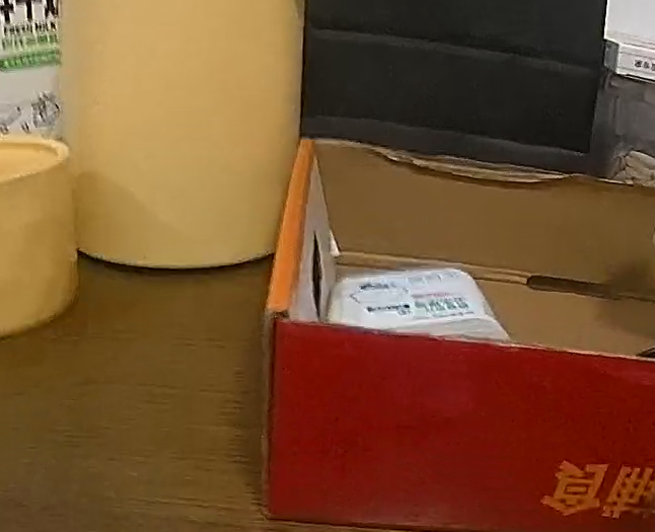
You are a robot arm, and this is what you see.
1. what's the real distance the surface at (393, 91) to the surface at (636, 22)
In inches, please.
9.8 in.
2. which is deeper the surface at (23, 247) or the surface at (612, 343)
The surface at (612, 343).
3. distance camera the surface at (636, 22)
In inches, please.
23.6 in.
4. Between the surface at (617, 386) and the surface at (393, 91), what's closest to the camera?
The surface at (617, 386).
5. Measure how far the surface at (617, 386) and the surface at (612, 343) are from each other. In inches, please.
7.4 in.
